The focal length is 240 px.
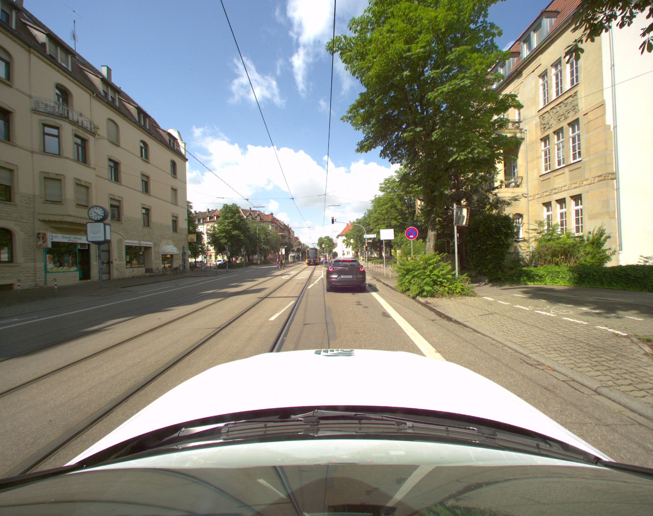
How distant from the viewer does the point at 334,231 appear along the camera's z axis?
65.2m

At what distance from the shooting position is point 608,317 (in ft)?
17.0

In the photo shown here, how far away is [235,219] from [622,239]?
5128 cm

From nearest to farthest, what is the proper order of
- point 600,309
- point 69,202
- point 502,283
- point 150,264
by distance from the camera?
1. point 600,309
2. point 502,283
3. point 69,202
4. point 150,264

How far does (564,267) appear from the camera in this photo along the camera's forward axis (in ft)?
34.6

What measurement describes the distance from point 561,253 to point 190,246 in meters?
43.9

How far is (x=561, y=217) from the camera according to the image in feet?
47.3

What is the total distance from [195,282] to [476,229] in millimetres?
20913

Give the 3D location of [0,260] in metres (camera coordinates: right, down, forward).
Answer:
(-18.76, 0.22, 13.87)

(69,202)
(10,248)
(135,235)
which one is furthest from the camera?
(135,235)

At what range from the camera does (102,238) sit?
15.1 metres

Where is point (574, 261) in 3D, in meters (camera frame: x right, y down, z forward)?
(12.71, 0.23, 12.79)

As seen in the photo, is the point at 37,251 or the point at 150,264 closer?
the point at 37,251

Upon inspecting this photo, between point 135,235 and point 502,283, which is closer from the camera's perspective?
point 502,283

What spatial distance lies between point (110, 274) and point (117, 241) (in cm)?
288

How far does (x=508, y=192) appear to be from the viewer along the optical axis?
1634 cm

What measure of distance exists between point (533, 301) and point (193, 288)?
16127 mm

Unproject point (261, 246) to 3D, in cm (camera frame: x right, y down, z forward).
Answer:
(-1943, -267, 6836)

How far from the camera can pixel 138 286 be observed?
1787cm

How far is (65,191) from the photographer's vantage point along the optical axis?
16.4m

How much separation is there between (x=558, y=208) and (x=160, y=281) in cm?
2925

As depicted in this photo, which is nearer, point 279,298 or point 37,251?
point 279,298

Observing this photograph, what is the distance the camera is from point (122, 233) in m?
22.3
